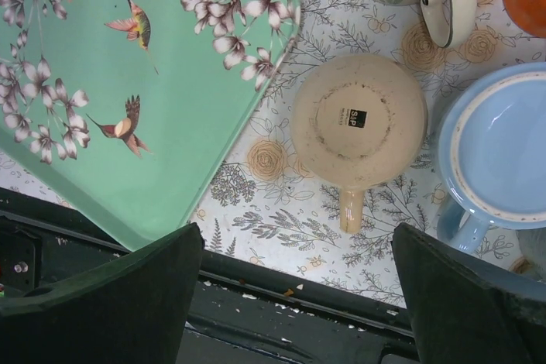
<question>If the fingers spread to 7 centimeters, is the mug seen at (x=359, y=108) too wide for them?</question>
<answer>yes</answer>
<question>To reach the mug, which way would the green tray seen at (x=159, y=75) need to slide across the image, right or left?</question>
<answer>right</answer>
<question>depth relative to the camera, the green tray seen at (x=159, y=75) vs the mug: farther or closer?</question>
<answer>farther</answer>
